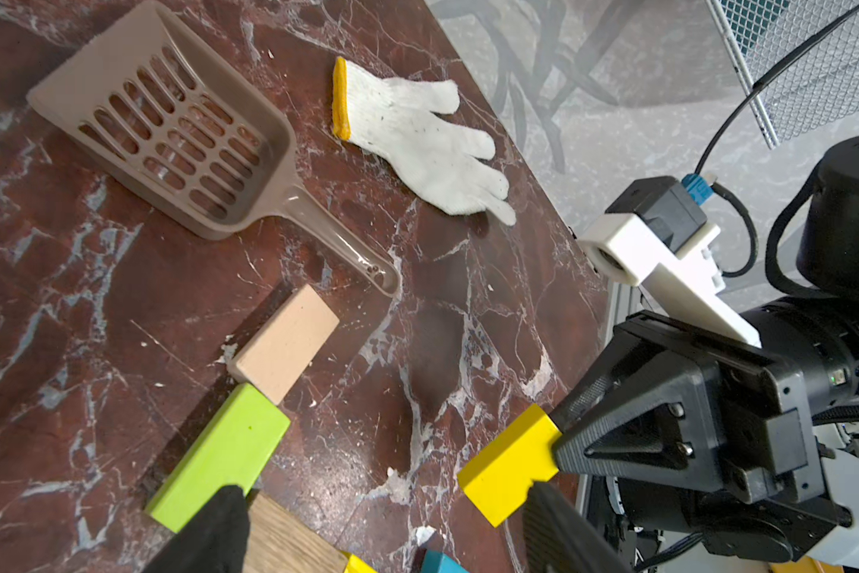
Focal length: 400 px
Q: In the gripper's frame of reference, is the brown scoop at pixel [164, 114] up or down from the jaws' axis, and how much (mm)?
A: 65 mm up
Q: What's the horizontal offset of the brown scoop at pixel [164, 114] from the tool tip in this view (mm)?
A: 119 mm left
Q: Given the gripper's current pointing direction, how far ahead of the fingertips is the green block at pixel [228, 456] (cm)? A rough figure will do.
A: 6 cm
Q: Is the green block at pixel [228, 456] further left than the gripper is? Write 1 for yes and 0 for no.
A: 1
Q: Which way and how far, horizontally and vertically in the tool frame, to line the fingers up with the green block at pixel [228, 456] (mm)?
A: 70 mm left, then 59 mm down
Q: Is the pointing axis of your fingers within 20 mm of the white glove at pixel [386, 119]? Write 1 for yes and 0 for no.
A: 0
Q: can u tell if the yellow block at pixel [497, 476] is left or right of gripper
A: Right
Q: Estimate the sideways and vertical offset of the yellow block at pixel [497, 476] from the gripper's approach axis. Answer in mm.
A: 60 mm right, then 99 mm down
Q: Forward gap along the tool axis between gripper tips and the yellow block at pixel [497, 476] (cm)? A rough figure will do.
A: 8 cm
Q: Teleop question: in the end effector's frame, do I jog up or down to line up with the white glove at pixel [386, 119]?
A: Up
